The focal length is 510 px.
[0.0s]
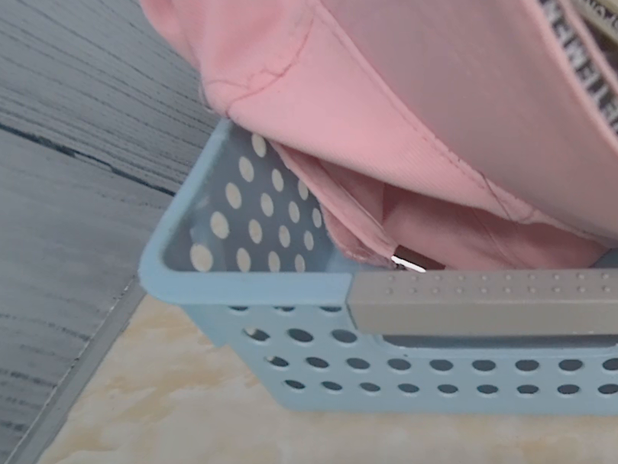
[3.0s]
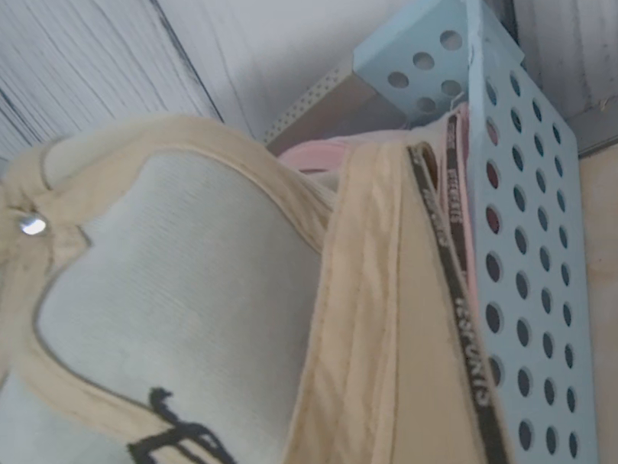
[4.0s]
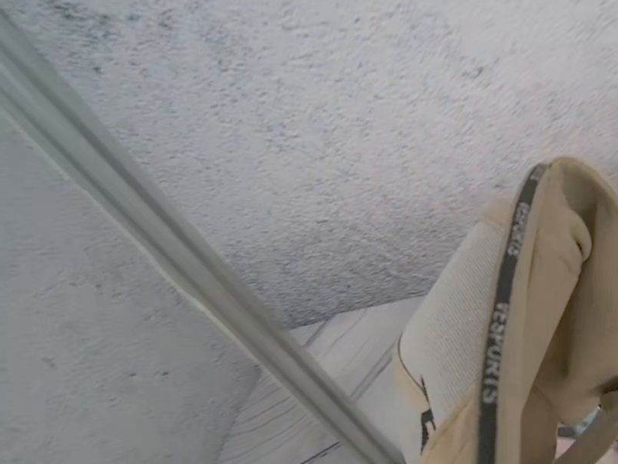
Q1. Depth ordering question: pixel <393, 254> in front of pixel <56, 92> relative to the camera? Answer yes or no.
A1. No

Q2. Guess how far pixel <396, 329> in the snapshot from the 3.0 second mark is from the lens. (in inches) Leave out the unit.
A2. 4.2

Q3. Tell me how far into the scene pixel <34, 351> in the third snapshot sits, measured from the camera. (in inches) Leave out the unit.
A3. 18.2

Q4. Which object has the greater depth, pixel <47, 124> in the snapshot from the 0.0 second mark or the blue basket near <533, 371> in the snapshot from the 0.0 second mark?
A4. pixel <47, 124> in the snapshot from the 0.0 second mark

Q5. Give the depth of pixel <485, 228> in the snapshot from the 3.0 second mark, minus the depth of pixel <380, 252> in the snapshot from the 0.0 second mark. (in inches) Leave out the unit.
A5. -3.0

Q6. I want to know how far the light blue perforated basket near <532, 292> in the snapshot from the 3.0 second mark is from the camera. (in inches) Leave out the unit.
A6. 6.0

